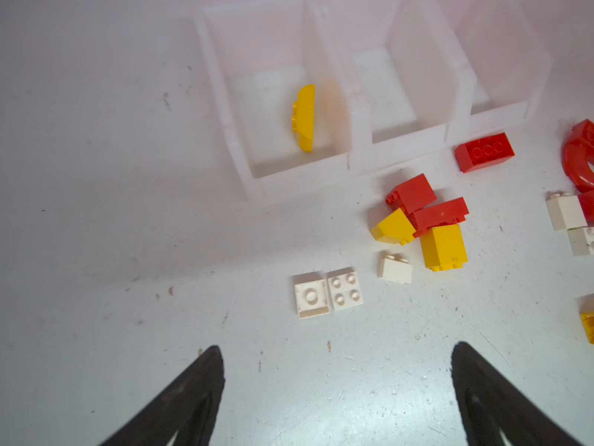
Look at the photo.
Operator: Would you say my fingertips are to the left of the flat brick near <483, 151>? Return a boolean.
Robot: True
Operator: Which way in the frame, right or left, does the legos need to be nudged to align with the gripper?
Robot: left
Operator: In the camera frame, which vertical direction should the end effector take to avoid the flat brick near <483, 151>: down or up?
Robot: down
Operator: With the legos as the fixed target, is the flat brick near <483, 151> moved down or up in the image?
Robot: down
Operator: moving the gripper 6 inches forward: do the fingertips end up past the flat brick near <483, 151>? Return a boolean.
Robot: False
